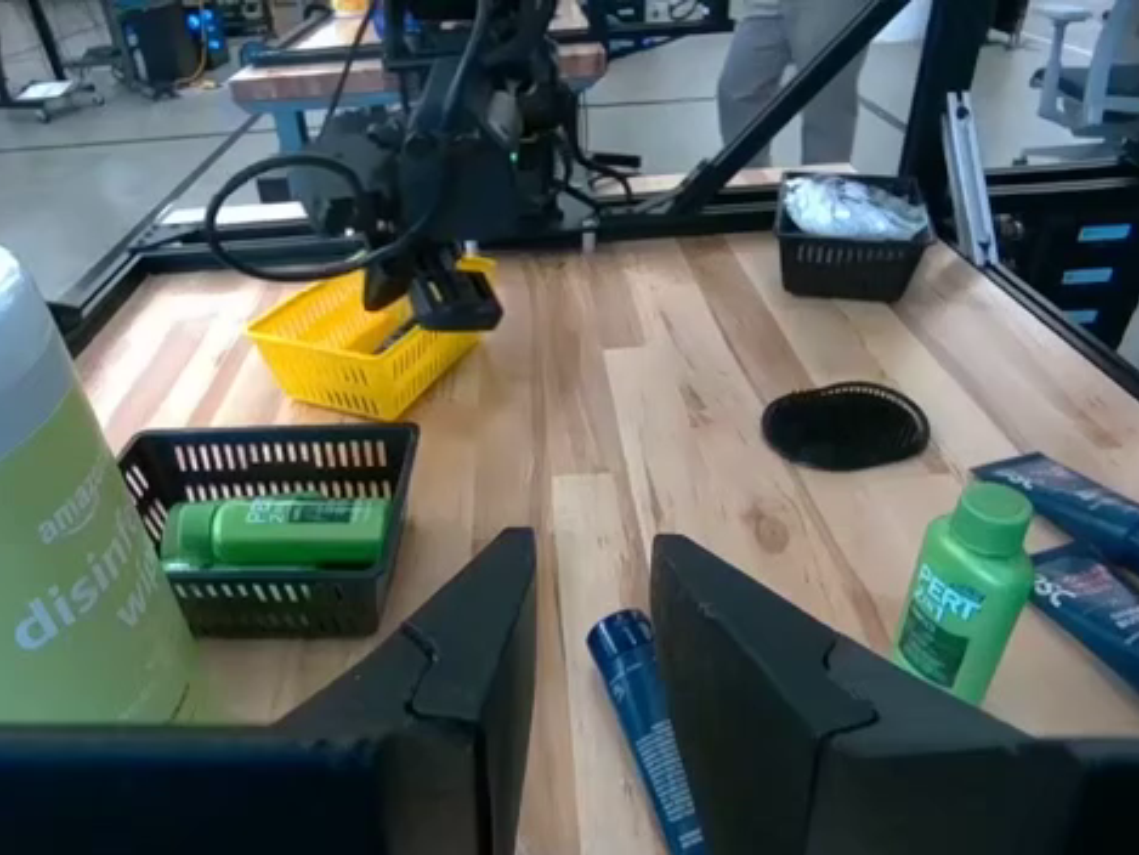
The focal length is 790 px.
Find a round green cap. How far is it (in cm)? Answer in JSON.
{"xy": [992, 518], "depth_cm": 25.9}
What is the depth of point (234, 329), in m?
0.640
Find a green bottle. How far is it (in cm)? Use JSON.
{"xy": [970, 591], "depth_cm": 27.0}
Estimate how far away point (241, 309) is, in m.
0.670
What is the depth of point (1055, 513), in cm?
38.2
